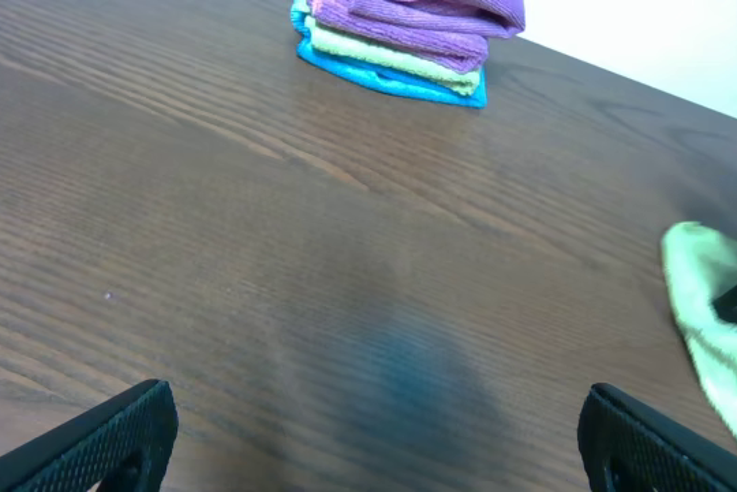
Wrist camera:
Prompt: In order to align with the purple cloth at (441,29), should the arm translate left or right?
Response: right

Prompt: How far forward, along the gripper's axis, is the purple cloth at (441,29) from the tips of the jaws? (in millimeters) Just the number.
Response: 322

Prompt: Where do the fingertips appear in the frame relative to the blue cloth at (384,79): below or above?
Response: Below.

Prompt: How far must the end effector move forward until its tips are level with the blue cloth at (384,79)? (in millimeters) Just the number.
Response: 332

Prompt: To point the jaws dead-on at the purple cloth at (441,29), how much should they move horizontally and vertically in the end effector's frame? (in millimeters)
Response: 55 right, 73 up

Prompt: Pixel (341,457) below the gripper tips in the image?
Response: Yes.

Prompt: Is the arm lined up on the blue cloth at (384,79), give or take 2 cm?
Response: No.

